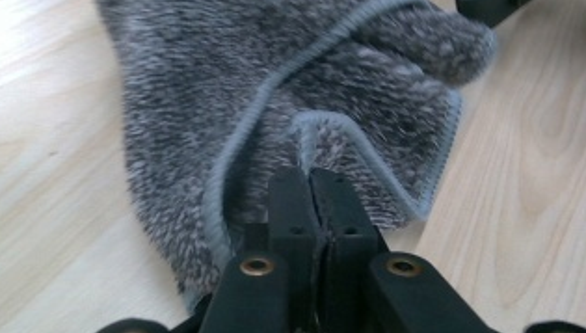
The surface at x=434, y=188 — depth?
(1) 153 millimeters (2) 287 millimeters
1
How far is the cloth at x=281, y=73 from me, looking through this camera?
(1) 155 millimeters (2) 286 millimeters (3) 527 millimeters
1
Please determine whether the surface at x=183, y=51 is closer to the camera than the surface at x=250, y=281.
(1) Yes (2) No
2
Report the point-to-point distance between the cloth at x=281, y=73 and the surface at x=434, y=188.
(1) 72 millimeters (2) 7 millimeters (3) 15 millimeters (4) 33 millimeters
1
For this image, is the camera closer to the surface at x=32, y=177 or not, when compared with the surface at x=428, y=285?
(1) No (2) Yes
1
